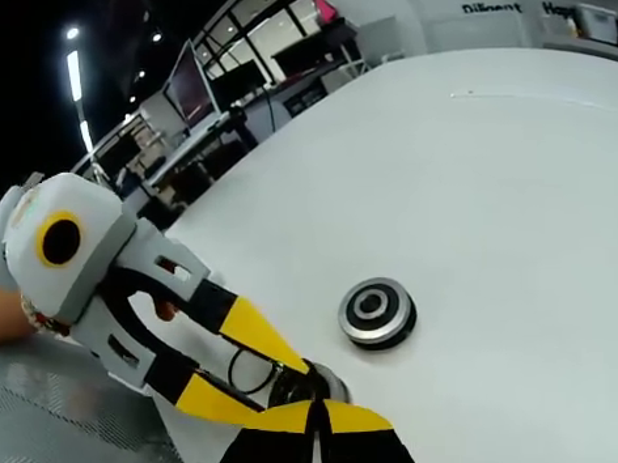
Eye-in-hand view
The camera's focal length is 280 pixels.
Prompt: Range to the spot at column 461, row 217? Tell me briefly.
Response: The range from the camera to the spot at column 461, row 217 is 18.6 centimeters.

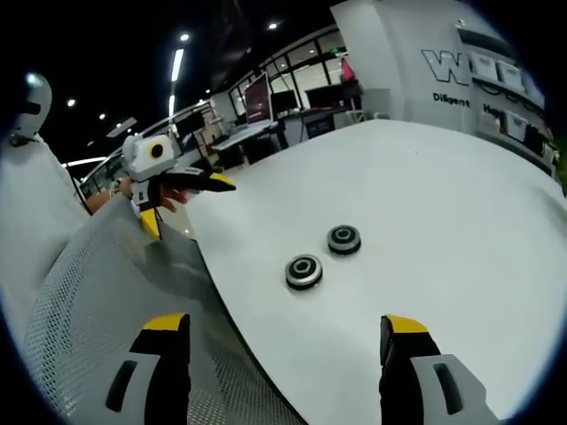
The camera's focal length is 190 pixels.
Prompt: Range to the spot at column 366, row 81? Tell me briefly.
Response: The range from the camera to the spot at column 366, row 81 is 161.8 centimeters.

